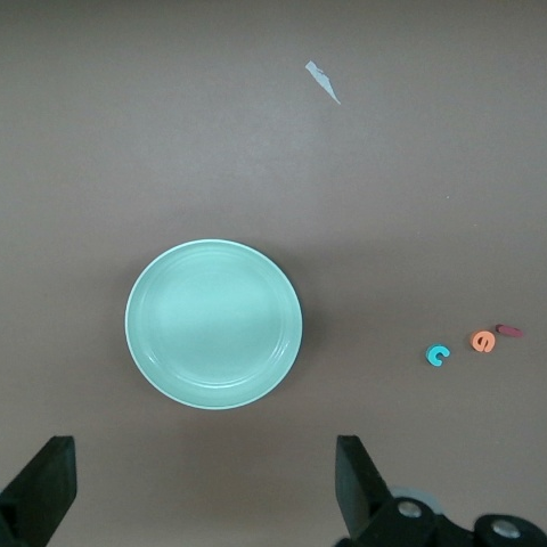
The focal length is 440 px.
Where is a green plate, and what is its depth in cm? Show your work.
Position in the image: (214, 316)
Opposite edges: (125, 324), (301, 324)
Apparent size = 301 - 125 = 176 px
Real size ≈ 19.7 cm
Depth = focal length · real size / apparent size = 440 · 19.7 / 176 = 49.2 cm
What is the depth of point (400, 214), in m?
0.488
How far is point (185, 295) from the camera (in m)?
0.506
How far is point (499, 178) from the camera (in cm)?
47.7
